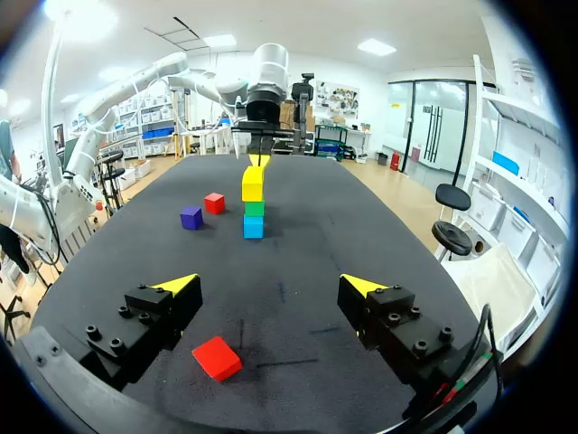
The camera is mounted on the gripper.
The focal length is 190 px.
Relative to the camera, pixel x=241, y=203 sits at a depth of 0.409 metres.
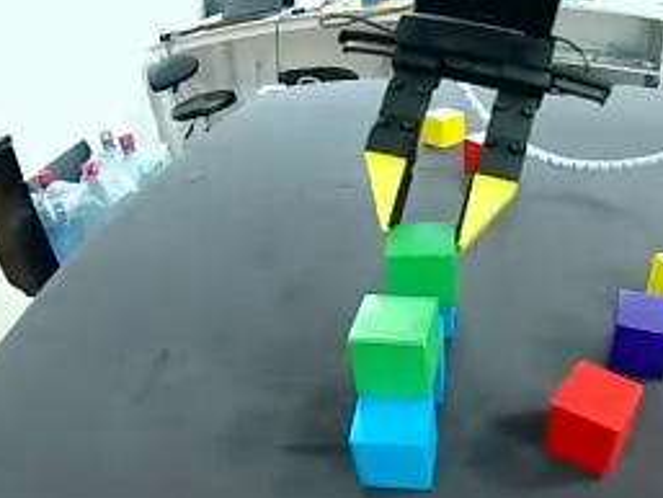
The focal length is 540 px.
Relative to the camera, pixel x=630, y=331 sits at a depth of 0.221 metres.
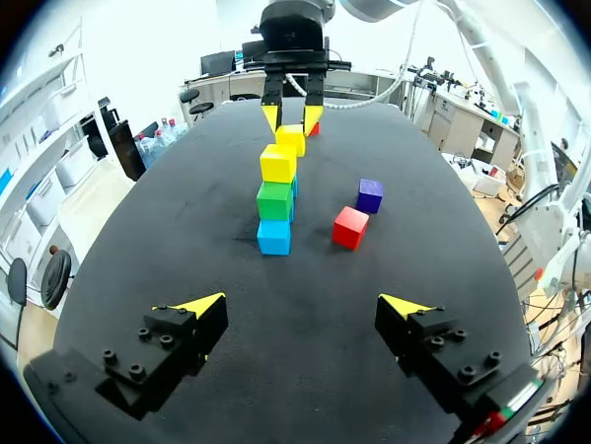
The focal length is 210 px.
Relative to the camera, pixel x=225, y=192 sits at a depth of 0.301 metres.
